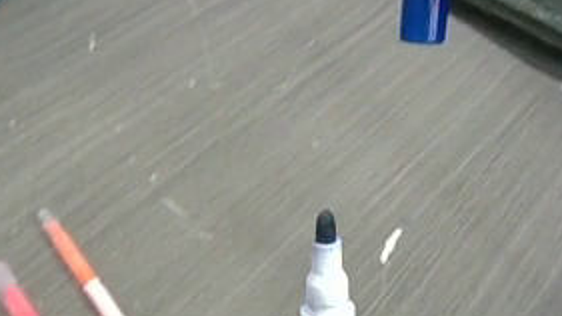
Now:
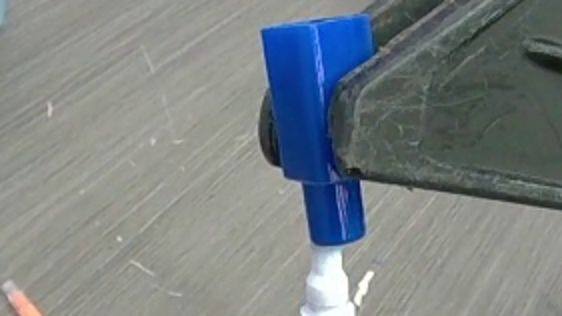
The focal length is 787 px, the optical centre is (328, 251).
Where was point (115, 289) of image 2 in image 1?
[147, 225]
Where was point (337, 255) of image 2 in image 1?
moved
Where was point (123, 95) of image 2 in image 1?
[164, 35]
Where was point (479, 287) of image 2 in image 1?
[503, 254]
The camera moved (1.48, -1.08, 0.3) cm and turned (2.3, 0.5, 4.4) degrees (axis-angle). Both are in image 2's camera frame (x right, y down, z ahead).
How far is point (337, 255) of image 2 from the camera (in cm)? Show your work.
In image 1: it moved, so can't triangulate
Depth by eye ≈ 12.3 cm
